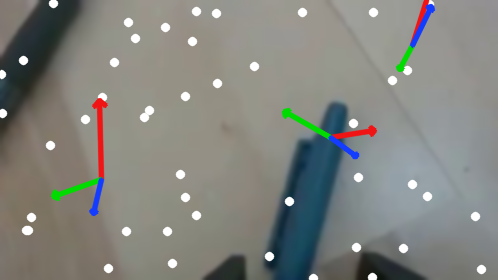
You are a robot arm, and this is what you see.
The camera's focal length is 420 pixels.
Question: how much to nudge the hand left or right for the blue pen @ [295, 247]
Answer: 0.3 cm left

